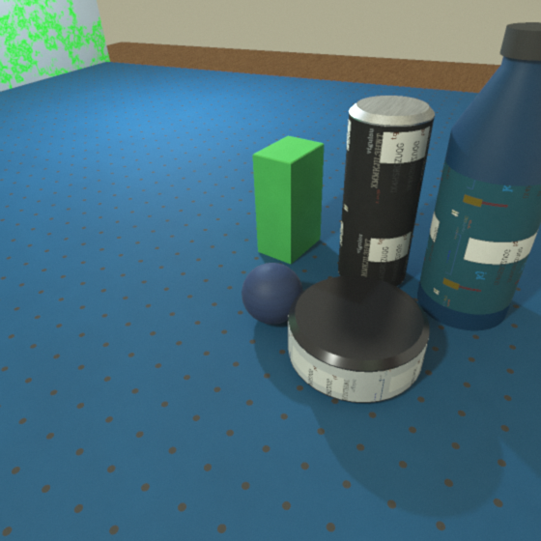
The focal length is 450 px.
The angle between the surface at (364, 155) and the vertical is 0 deg.
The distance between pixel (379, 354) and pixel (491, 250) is 9.6 cm.
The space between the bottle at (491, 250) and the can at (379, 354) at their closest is 2.6 cm.
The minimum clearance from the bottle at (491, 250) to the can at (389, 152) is 1.2 cm.
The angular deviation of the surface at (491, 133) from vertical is 27 deg.
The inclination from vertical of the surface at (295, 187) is 0 deg.
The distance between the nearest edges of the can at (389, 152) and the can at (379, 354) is 2.0 cm.
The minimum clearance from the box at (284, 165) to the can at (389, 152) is 3.5 cm.
